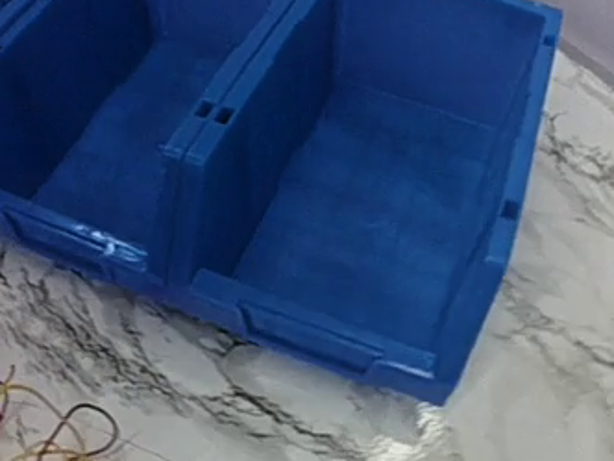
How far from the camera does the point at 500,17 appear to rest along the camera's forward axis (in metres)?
0.376

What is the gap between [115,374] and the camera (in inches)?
13.54

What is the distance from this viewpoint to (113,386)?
0.340 meters

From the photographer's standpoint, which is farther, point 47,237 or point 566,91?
point 566,91

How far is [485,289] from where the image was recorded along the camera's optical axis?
26.6cm

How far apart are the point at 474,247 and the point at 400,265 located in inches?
2.09

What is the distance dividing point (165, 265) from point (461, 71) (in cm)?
24.3

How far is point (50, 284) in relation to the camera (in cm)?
37.4

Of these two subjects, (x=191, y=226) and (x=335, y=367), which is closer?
(x=191, y=226)

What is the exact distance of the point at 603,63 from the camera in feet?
1.682

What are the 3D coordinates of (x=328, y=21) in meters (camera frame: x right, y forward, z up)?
(0.012, 0.395, 0.134)

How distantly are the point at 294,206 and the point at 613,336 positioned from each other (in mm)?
218

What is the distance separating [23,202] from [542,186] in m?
0.339

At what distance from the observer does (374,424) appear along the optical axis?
0.332 m

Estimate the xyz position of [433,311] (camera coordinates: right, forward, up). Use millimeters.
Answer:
(74, 367, -48)

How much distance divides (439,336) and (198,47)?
0.973ft

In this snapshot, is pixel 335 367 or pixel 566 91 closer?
pixel 335 367

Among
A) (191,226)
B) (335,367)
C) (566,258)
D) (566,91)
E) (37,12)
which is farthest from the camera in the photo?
(566,91)

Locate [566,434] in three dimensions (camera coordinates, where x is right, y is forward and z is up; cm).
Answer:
(14.7, 32.9, -11.5)

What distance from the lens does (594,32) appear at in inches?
19.96

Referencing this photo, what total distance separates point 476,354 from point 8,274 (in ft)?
0.961

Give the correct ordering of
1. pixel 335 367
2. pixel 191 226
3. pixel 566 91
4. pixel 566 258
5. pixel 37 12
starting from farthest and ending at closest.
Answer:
pixel 566 91 → pixel 566 258 → pixel 37 12 → pixel 335 367 → pixel 191 226

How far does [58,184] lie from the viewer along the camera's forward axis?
41.3 cm
